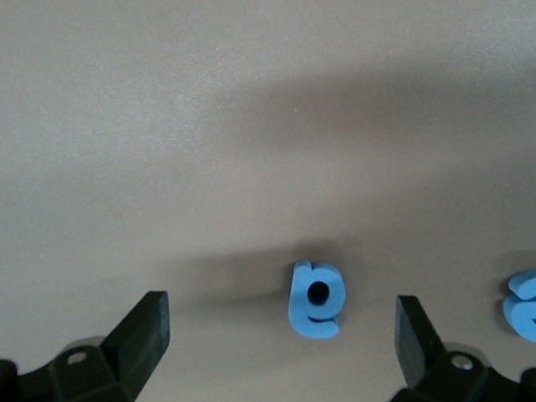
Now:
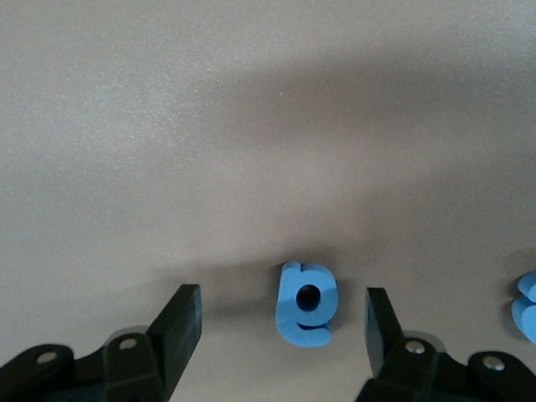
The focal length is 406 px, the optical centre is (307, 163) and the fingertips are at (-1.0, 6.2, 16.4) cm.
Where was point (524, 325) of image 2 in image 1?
[513, 320]
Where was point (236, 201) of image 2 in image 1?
[253, 205]
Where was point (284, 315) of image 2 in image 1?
[296, 309]
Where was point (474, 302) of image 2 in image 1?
[469, 299]
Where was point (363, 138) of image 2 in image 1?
[368, 149]
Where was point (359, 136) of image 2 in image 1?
[364, 148]
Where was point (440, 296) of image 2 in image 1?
[438, 293]
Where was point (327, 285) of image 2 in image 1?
[336, 282]
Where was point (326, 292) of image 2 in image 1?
[335, 289]
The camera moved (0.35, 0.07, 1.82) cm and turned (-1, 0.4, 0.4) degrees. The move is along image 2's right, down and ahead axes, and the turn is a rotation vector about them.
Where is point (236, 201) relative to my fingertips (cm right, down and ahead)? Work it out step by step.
Same point in image 1: (253, 205)
Lens distortion: small, but the parallax is too slight for a reliable depth
Depth by eye ≈ 16.0 cm
Right of the camera = (x - centre x) * depth / focal length = (236 - 307) * 16.0 / 406 = -2.8 cm
Down from the camera = (y - centre y) * depth / focal length = (201 - 163) * 16.0 / 406 = 1.5 cm
From the fingertips = (right, down, depth) - fingertips = (-2.8, 1.5, 16.0) - (-1.0, 6.2, 16.4) = (-1.8, -4.7, -0.4) cm
If I closed now, would that point be between the fingertips? no
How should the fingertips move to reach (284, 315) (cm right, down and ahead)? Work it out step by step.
Same point in image 1: (296, 309)
Lens distortion: small
Corrected for the turn = (296, 309) rotated by (1, -0.4, -0.4) degrees = (294, 301)
Parallax in y = 301 - 315 = -14 px
Pixels from centre = 301 - 163 = 138 px
Depth = (focal length * move down - pixels from centre * move ahead) / parallax = (406 * 0.07 - 138 * 1.82) / (-14) = (28.42 - 251.16) / (-14) = -222.74 / (-14) = 15.9 cm
Right of the camera = (x - centre x) * depth / focal length = (284 - 307) * 15.9 / 406 = -0.9 cm
Down from the camera = (y - centre y) * depth / focal length = (315 - 163) * 15.9 / 406 = 6.0 cm
From the fingertips = (right, down, depth) - fingertips = (-0.9, 6.0, 15.9) - (-1.0, 6.2, 16.4) = (0.1, -0.2, -0.5) cm
If I closed now, would that point be between the fingertips? yes
